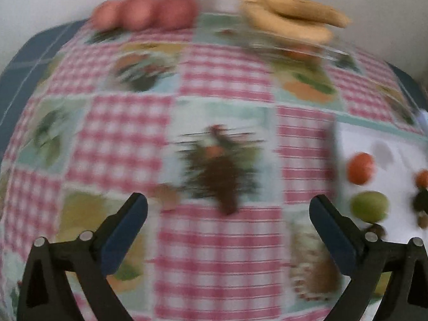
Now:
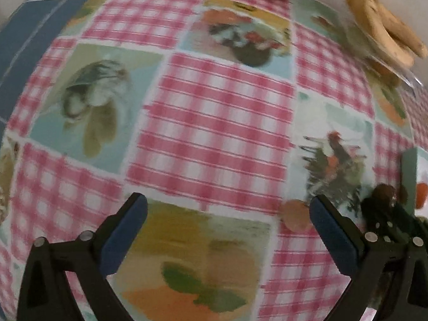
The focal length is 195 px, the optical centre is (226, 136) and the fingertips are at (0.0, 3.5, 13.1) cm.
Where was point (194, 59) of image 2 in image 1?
[106, 97]
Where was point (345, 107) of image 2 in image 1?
[232, 101]
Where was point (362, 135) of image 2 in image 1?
[255, 121]
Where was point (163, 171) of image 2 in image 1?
[83, 171]
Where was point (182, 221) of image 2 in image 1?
[91, 202]
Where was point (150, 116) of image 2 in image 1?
[79, 139]
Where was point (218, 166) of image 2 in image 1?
[114, 165]
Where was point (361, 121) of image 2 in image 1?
[253, 108]
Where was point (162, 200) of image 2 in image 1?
[82, 189]
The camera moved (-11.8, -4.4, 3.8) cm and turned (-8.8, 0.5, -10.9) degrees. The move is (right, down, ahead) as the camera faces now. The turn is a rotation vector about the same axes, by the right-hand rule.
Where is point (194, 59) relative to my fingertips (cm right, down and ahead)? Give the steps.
Same point in image 1: (106, 97)
Lens distortion: too large to triangulate
Depth by eye ≈ 16.8 cm
Right of the camera ≈ -3.0 cm
Down from the camera ≈ -7.1 cm
From the fingertips = (right, down, depth) - fingertips = (-3.0, -7.1, 16.8) - (0.0, 3.5, 13.1) = (-3.0, -10.6, 3.7) cm
Between the fingers? no
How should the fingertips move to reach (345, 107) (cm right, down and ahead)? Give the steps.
Same point in image 1: (232, 101)
Lens distortion: too large to triangulate
Depth by eye ≈ 18.8 cm
Right of the camera ≈ 13.3 cm
Down from the camera ≈ -3.3 cm
From the fingertips = (right, down, depth) - fingertips = (13.3, -3.3, 18.8) - (0.0, 3.5, 13.1) = (13.3, -6.8, 5.7) cm
Between the fingers? no
